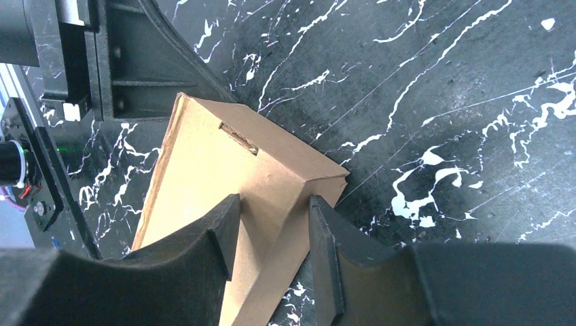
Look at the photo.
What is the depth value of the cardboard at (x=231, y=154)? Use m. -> Approx. 0.155 m
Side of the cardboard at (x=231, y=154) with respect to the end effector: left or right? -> Left
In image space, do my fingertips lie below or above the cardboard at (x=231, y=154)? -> Below
